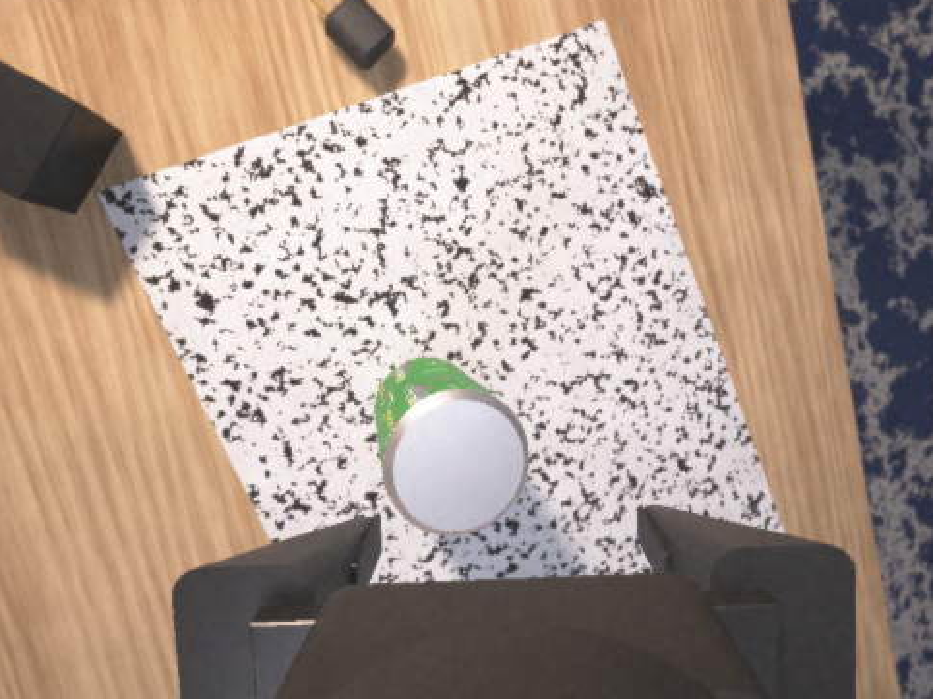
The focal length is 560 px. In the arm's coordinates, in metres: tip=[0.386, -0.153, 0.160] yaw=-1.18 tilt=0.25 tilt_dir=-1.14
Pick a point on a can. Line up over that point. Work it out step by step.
Can: at (448, 448)
Spot straight below the gripper: (461, 453)
Error right in the image: about -0.006 m
Error up in the image: about 0.004 m
Image right, in the arm's axes = (cos(yaw), sin(yaw)) = (cos(-1.18), sin(-1.18)) = (0.381, -0.925)
Image up, in the arm's axes = (-sin(yaw), cos(yaw)) = (0.925, 0.381)
Move = error right * image right + error up * image up = -0.006 * (0.381, -0.925) + 0.004 * (0.925, 0.381) = (0.001, 0.007) m
Goal = tip + move = (0.386, -0.153) + (0.001, 0.007) = (0.387, -0.146) m
Distance to move = sqrt(0.001^2 + 0.007^2) = 0.007 m
Lined up already (within 0.02 m)? 0.007 < 0.02, so yes
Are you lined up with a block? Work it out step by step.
Block: at (24, 132)
Spot straight below the gripper: (461, 453)
Error right in the image: about -0.186 m
Error up in the image: about 0.153 m
Image right, in the arm's axes = (cos(yaw), sin(yaw)) = (cos(-1.18), sin(-1.18)) = (0.381, -0.925)
Image up, in the arm's axes = (-sin(yaw), cos(yaw)) = (0.925, 0.381)
Move = error right * image right + error up * image up = -0.186 * (0.381, -0.925) + 0.153 * (0.925, 0.381) = (0.071, 0.230) m
Goal = tip + move = (0.386, -0.153) + (0.071, 0.230) = (0.457, 0.077) m
Distance to move = sqrt(0.071^2 + 0.230^2) = 0.241 m
Lined up (within 0.02 m)? 0.241 >= 0.02, so no
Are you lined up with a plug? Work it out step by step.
Plug: at (357, 28)
Spot straight below the gripper: (461, 453)
Error right in the image: about -0.031 m
Error up in the image: about 0.224 m
Image right, in the arm's axes = (cos(yaw), sin(yaw)) = (cos(-1.18), sin(-1.18)) = (0.381, -0.925)
Image up, in the arm's axes = (-sin(yaw), cos(yaw)) = (0.925, 0.381)
Move = error right * image right + error up * image up = -0.031 * (0.381, -0.925) + 0.224 * (0.925, 0.381) = (0.195, 0.114) m
Goal = tip + move = (0.386, -0.153) + (0.195, 0.114) = (0.581, -0.039) m
Distance to move = sqrt(0.195^2 + 0.114^2) = 0.226 m
Lined up (within 0.02 m)? 0.226 >= 0.02, so no
